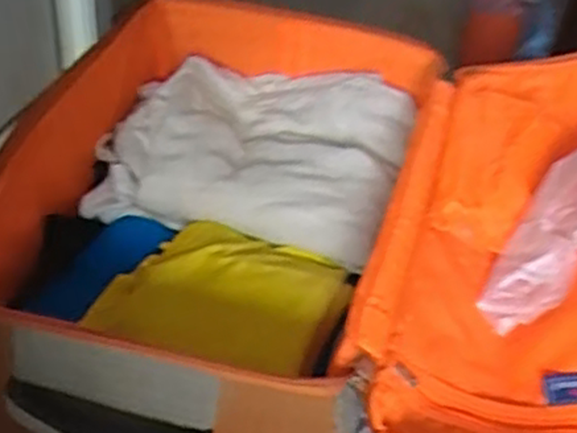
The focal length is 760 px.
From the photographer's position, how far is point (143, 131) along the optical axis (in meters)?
0.912

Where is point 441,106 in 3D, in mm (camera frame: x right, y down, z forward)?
(171, -123, 848)

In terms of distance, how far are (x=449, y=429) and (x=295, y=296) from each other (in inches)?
7.64

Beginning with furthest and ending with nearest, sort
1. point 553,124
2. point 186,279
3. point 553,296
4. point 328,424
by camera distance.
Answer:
1. point 553,124
2. point 186,279
3. point 553,296
4. point 328,424

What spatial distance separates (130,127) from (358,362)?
1.527ft

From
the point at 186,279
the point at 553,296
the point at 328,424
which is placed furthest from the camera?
the point at 186,279

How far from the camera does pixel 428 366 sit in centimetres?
63.5

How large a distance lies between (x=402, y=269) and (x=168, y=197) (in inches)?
11.91

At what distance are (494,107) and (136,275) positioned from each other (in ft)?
1.416

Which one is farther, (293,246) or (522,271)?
(293,246)

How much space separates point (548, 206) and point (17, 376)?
496 mm

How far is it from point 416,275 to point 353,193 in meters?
0.176

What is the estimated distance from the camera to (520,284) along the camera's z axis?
68.8cm

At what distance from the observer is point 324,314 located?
702 millimetres

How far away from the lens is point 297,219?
810mm

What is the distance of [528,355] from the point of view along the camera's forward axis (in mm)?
654

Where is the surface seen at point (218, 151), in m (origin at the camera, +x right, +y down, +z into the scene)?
(-0.081, -0.076, 0.879)

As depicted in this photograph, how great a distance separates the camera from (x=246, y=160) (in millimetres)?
869

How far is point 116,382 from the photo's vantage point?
570 mm

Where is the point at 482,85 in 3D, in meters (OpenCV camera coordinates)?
(0.225, -0.153, 0.884)

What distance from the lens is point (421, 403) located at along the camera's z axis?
23.50 inches

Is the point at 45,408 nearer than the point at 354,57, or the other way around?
the point at 45,408

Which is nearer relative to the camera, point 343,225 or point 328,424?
point 328,424
